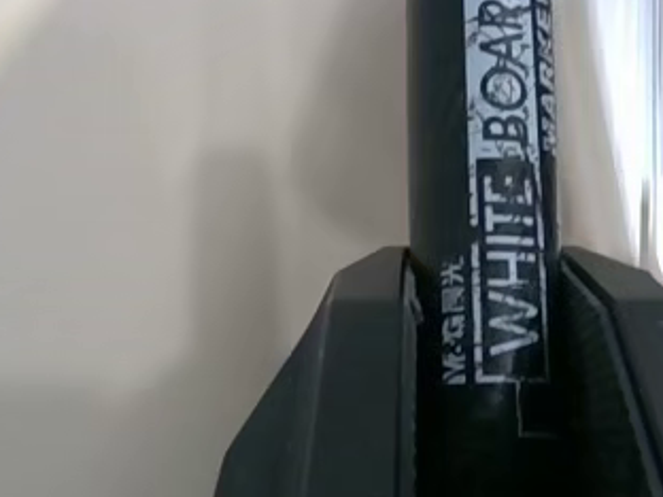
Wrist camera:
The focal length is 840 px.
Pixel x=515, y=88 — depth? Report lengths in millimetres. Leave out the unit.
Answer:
92
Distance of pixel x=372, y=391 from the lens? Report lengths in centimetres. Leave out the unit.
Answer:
6.7
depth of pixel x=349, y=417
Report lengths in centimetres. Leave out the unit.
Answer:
6.6
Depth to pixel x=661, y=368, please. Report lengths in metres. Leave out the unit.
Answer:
0.067
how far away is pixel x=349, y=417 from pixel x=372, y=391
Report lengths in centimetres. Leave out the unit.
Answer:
0.3
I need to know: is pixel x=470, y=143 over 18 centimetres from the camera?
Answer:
no
